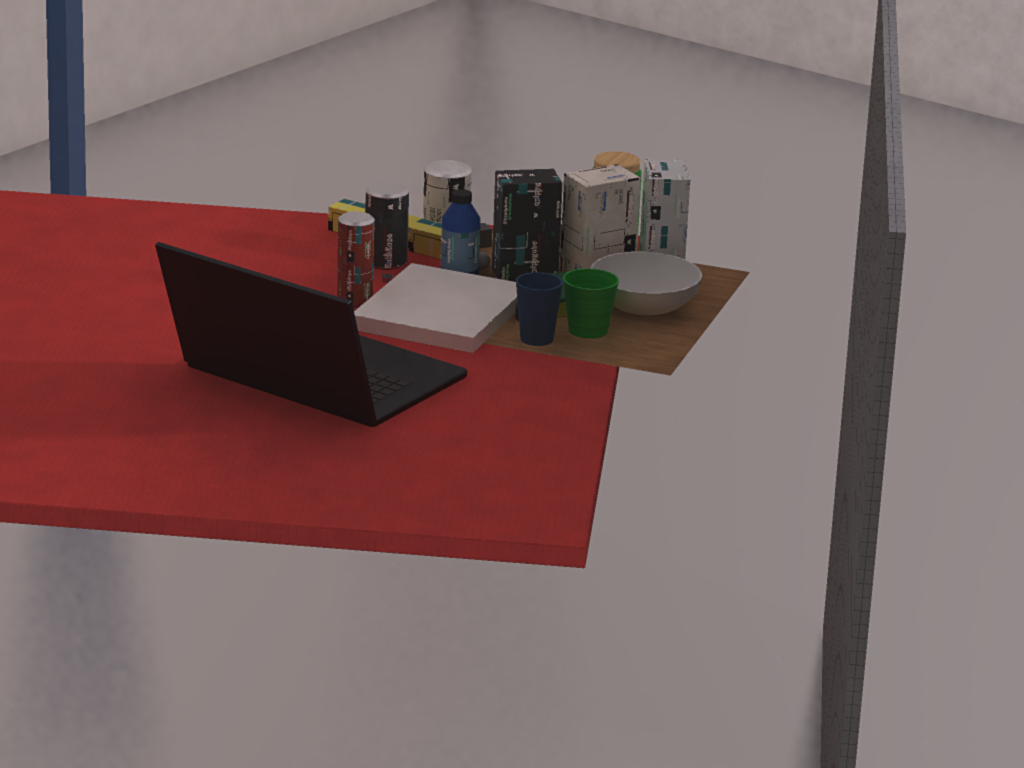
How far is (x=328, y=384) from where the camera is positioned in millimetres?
4202

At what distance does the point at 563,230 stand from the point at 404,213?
0.242 m

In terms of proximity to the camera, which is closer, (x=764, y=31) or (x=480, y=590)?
(x=480, y=590)

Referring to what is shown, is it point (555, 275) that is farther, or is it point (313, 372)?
point (555, 275)

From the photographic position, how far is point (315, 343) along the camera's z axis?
13.659 ft

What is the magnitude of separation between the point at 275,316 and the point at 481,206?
274.7 centimetres

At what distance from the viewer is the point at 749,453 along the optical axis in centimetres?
576.8

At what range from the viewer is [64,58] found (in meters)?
6.163

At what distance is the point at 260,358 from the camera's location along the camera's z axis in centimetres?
425.6

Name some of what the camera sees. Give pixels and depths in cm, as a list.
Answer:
- box [526,222]: 466.2 cm

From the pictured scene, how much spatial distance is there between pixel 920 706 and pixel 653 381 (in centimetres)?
129.4

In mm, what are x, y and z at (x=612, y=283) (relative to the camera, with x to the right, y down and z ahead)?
(146, -146, 4524)

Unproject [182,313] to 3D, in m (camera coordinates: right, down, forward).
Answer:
(-0.456, -0.097, 4.298)

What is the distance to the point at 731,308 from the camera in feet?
21.028

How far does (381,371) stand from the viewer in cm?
434.7

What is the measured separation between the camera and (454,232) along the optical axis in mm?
4662

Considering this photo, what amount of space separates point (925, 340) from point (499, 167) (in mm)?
1274

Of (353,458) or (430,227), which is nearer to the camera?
(353,458)
